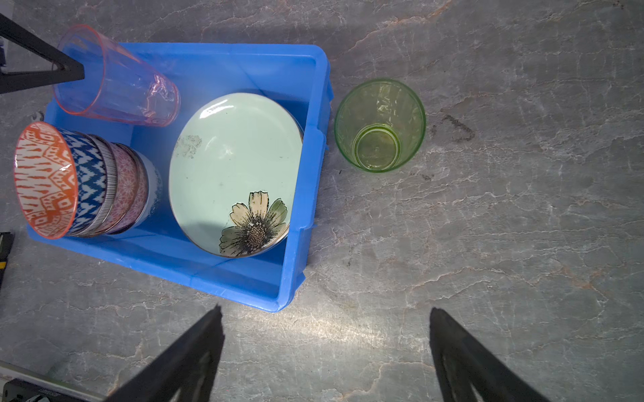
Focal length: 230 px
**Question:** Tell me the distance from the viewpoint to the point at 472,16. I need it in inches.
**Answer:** 11.2 inches

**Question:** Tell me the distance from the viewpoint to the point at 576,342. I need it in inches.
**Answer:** 9.5 inches

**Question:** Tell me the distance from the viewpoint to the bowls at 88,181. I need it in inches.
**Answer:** 9.2 inches

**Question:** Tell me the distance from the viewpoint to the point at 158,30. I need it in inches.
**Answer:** 15.4 inches

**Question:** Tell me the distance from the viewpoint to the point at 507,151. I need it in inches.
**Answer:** 10.5 inches

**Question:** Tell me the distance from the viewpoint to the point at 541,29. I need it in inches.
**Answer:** 10.5 inches

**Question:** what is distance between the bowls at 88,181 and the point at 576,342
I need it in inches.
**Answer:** 21.2 inches

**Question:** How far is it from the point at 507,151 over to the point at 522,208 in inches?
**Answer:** 2.5 inches

